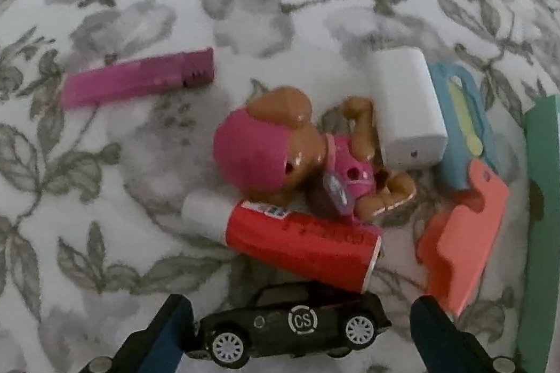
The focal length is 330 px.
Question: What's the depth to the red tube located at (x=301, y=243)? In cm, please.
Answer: About 10.6cm

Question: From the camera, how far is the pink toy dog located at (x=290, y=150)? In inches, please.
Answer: About 4.4in

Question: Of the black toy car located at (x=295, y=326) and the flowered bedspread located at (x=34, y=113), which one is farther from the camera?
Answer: The flowered bedspread

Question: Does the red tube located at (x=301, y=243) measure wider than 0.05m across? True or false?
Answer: False

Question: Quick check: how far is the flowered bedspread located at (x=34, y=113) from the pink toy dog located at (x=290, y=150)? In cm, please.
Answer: About 14.5cm

